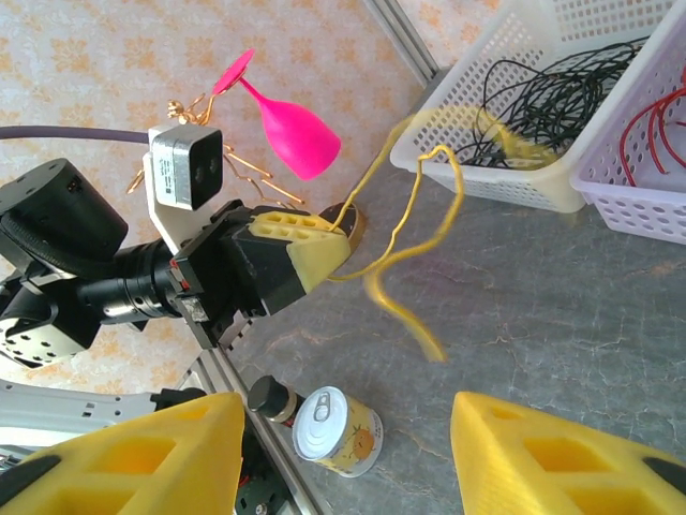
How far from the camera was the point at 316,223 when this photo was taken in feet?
0.91

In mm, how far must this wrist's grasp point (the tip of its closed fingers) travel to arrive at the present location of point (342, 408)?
345

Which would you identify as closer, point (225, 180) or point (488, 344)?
point (488, 344)

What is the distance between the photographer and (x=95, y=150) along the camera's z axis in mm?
651

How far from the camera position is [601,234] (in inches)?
16.12

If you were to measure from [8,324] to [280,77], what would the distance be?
621mm

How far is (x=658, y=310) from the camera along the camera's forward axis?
1.111 ft

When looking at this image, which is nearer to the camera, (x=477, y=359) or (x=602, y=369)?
(x=602, y=369)

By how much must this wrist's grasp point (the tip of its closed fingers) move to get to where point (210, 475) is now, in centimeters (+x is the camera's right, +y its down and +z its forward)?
(-2.4, 0.3, -2.2)

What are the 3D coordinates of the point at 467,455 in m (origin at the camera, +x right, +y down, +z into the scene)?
(0.024, 0.040, 0.082)

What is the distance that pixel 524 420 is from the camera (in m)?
0.07

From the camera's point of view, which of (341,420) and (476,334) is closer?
(341,420)

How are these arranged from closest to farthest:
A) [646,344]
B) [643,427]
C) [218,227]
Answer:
[218,227] → [643,427] → [646,344]

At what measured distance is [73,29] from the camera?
0.60m

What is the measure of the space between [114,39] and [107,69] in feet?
0.15

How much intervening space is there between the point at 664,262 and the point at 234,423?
40.3 centimetres

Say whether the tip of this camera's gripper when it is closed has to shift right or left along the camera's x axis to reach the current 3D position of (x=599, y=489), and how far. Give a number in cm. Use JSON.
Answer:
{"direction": "right", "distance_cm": 3.5}

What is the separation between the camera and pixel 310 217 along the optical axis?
28.5 cm

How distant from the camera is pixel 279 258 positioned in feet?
0.83

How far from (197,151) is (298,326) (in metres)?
0.45

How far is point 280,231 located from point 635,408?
11.53 inches

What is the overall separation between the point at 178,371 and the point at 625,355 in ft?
2.42

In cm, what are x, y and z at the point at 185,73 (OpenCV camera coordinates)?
(-26.9, -30.0, 69.2)

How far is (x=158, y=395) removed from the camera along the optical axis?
18.95 inches

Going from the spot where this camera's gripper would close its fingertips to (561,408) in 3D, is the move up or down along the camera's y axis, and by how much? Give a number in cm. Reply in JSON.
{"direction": "down", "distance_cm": 9.3}

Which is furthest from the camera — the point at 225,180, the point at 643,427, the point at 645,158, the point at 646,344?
the point at 225,180

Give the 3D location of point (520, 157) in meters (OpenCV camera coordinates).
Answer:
(0.220, -0.123, 0.530)
